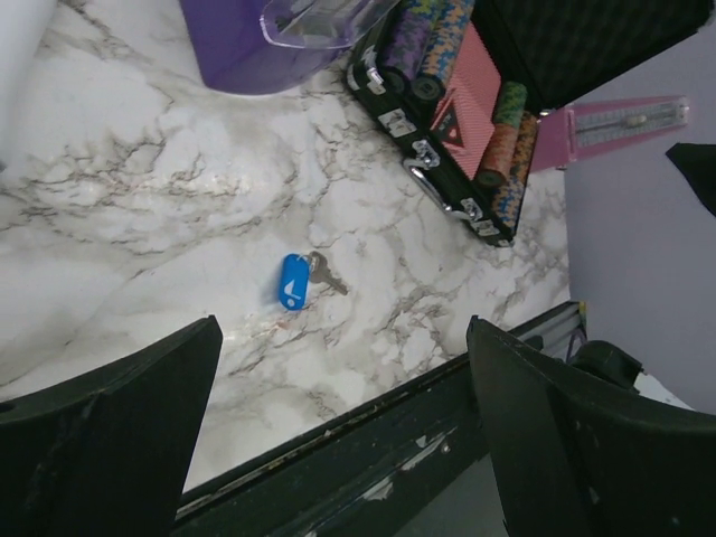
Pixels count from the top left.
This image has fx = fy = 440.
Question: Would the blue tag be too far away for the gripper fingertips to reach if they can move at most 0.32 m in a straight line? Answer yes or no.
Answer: No

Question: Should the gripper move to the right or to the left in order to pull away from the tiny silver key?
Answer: Right

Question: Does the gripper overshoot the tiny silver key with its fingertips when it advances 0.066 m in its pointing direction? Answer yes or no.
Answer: No

